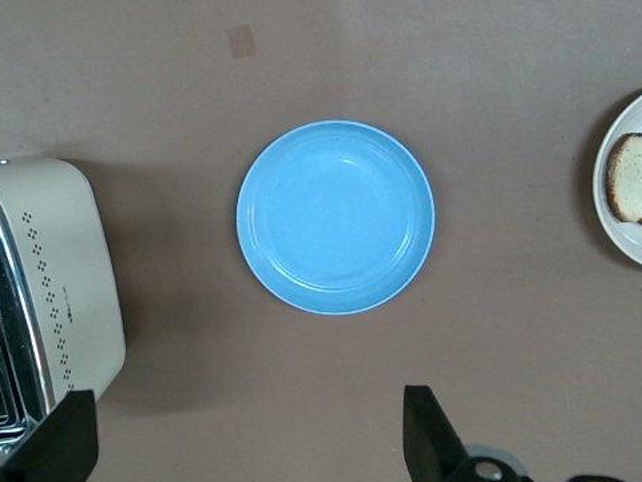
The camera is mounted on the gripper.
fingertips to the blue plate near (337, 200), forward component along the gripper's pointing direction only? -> 14.7 inches
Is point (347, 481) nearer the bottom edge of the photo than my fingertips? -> yes
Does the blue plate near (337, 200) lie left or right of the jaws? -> right
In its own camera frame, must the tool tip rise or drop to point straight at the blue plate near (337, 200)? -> up
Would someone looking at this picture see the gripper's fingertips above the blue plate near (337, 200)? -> no
